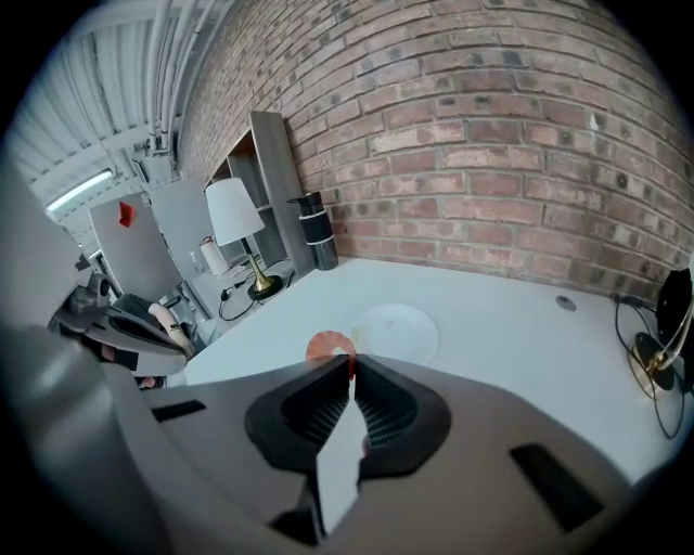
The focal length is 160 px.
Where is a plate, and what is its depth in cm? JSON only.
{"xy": [396, 332], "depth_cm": 27.7}
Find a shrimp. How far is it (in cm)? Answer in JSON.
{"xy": [326, 345], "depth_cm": 11.6}
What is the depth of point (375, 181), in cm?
41.1
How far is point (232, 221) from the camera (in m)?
0.384
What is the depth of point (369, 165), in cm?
39.6
